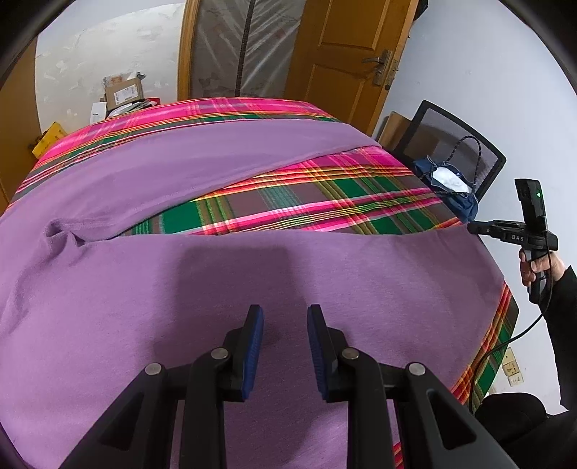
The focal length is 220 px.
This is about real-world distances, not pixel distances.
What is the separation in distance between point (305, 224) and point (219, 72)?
1.635m

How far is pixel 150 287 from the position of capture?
13.1 centimetres

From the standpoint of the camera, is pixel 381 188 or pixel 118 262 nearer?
pixel 118 262

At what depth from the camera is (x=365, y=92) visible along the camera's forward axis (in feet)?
2.456

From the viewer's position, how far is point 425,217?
0.878 ft

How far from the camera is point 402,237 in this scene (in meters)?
0.215

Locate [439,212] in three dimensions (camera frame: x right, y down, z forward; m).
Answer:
(0.248, -0.065, 0.291)

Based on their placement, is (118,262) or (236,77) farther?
(236,77)

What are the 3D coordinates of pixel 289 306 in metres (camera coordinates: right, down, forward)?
(0.003, 0.036, 0.144)

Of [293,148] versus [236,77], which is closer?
[293,148]

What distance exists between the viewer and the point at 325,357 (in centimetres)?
7.8

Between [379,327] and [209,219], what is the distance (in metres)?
0.167

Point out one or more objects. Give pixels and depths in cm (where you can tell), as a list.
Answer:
- purple garment [252, 274]: 15.4 cm
- plaid table [325, 195]: 24.3 cm
- black sleeve [563, 307]

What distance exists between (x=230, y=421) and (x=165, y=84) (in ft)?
4.752

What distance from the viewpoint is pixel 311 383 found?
0.115m

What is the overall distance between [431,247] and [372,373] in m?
0.213

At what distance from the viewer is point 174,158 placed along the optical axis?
0.229m

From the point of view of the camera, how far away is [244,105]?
439 millimetres
